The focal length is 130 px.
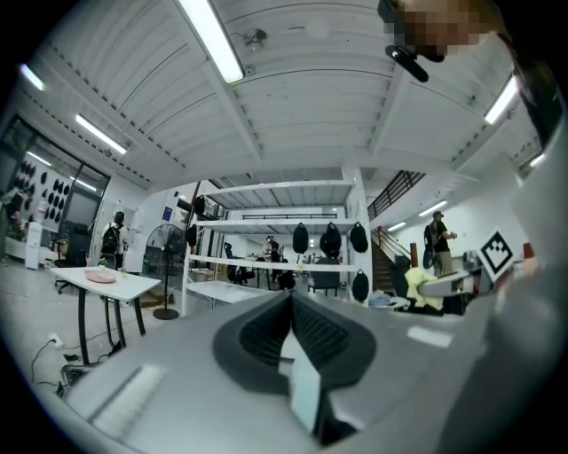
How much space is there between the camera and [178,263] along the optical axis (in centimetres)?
400.9

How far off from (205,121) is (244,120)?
2.067 ft

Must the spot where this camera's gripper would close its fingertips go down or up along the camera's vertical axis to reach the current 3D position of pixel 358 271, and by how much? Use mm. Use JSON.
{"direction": "down", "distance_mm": 341}

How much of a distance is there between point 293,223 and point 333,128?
161.6 centimetres

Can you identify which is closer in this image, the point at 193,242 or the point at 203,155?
the point at 193,242

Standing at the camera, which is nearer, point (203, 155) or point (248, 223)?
point (248, 223)

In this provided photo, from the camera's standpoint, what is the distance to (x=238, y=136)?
184.4 centimetres

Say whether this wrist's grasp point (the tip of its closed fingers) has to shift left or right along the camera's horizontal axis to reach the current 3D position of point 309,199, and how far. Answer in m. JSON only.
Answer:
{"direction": "right", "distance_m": 0.295}

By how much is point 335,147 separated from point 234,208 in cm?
202.1

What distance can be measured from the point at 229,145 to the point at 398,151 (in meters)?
2.99

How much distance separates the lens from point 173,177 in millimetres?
2549

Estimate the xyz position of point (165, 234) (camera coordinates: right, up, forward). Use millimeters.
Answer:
(-3926, -300, 3479)

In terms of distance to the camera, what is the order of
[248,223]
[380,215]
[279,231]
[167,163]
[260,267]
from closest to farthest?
[260,267] < [248,223] < [279,231] < [167,163] < [380,215]

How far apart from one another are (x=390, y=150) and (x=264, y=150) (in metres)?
2.27

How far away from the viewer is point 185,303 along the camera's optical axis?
1.25 metres

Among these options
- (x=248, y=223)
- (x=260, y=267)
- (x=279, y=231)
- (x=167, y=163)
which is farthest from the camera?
(x=167, y=163)

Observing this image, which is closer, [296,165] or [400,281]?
[400,281]

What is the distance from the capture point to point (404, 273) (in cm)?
132.4

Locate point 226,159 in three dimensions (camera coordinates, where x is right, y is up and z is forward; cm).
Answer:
(-117.6, 131.3, 236.1)

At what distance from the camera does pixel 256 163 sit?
2245 millimetres

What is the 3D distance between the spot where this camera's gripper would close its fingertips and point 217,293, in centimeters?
151.1

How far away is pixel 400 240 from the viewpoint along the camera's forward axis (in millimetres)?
4605

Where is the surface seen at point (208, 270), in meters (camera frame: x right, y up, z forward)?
(-3.366, -1.970, 5.128)

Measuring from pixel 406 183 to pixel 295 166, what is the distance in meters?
3.74

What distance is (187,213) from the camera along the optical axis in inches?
189.57

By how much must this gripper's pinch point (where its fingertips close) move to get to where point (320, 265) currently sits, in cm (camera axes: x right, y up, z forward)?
(29.5, -30.0, 101.6)

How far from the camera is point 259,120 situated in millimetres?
1608
